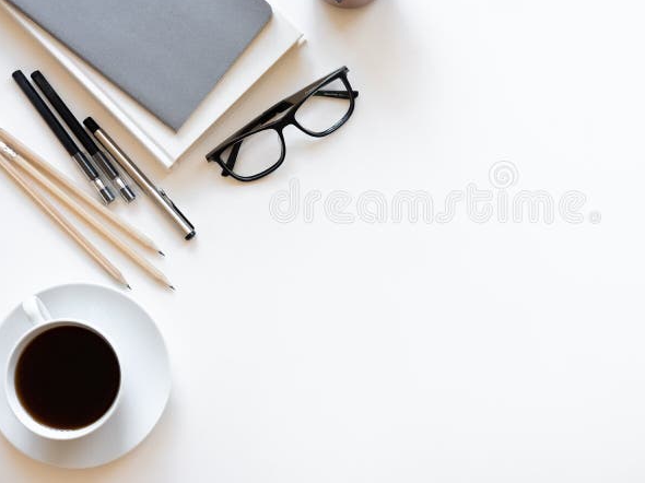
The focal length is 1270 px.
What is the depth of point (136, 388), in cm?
105.5
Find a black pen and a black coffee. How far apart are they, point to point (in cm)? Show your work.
Black pen: pixel (63, 138), depth: about 107.1 cm
Black coffee: pixel (67, 377), depth: about 101.9 cm
Offset across the image: about 19.6 cm
Depth offset = 107.1 - 101.9 = 5.2 cm
Straight-line distance = sqrt(offset across the image^2 + depth offset^2) = sqrt(19.6^2 + 5.2^2) = 20.3 cm
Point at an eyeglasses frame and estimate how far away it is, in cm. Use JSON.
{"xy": [282, 124], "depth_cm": 108.6}
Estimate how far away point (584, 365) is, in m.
1.134
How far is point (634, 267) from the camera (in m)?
1.145
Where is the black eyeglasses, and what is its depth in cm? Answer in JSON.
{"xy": [271, 124], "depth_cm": 108.5}
